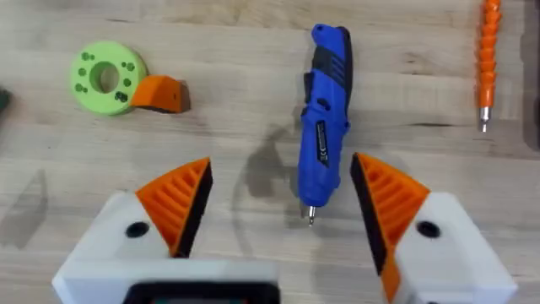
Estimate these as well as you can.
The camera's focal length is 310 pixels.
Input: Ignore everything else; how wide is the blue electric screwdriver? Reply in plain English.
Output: Around 2.1 inches across.
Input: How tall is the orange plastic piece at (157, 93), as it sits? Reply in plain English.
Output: Its top is 3.5 inches up.
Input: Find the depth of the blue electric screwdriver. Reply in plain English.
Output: Estimated at 13.4 inches.
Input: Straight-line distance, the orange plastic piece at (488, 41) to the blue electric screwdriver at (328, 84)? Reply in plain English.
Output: 7.7 inches
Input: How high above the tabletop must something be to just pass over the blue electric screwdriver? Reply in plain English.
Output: It reaches 1.8 inches.
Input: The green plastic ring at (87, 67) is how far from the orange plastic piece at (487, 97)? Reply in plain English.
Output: Roughly 18.7 inches.
